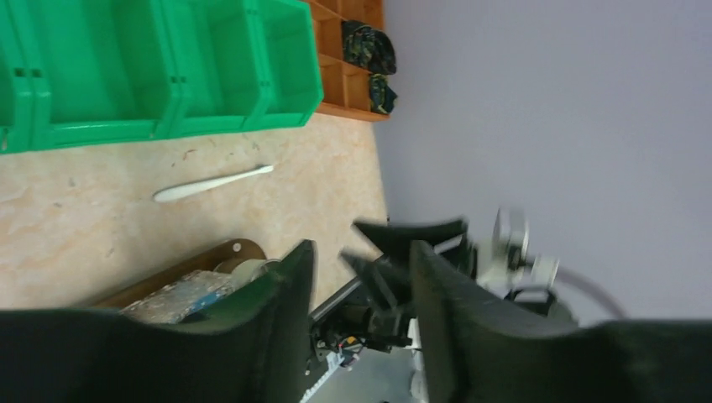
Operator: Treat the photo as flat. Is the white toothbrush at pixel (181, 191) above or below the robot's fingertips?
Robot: above
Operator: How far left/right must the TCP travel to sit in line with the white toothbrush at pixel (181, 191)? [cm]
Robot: 22.9 left
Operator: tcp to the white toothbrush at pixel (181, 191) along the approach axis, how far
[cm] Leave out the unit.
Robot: 22.4
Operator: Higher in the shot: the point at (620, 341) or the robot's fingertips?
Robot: the robot's fingertips
